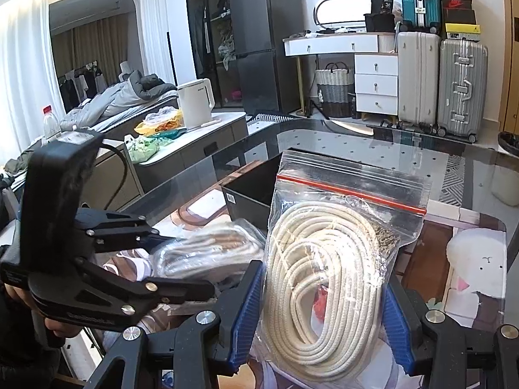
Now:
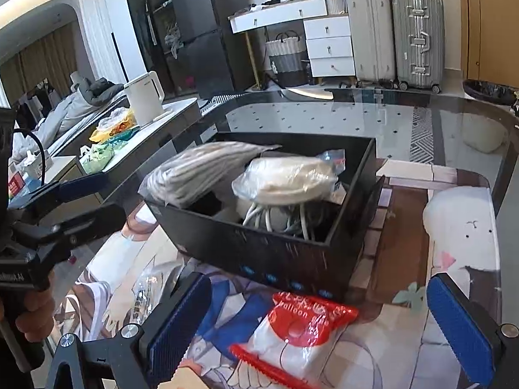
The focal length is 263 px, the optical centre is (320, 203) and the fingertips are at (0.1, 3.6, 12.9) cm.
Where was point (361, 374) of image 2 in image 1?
[382, 364]
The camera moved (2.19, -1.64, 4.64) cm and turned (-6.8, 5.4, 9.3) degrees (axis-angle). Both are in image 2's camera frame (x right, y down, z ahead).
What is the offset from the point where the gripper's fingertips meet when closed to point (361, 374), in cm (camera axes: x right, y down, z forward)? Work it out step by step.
In image 1: (382, 364)
Lens distortion: large, but it mostly cancels out here
Corrected for the turn = (382, 364) rotated by (6.8, -5.4, -9.3) degrees = (374, 312)
Parallax in y = 312 - 374 = -62 px
Pixels from centre = 312 - 203 = 109 px
Depth = (focal length * move down - pixels from centre * move ahead) / parallax = (263 * (-1.64) - 109 * 4.64) / (-62) = (-431.32 - 505.76) / (-62) = -937.08 / (-62) = 15.1 cm
Right of the camera: about 2.8 cm
Down from the camera: about 11.8 cm
Offset = (right, down, depth) - fingertips = (2.8, 11.8, 15.1) - (0.1, 3.6, 12.9) = (2.7, 8.2, 2.2) cm
Would closing now pinch that exact spot? no
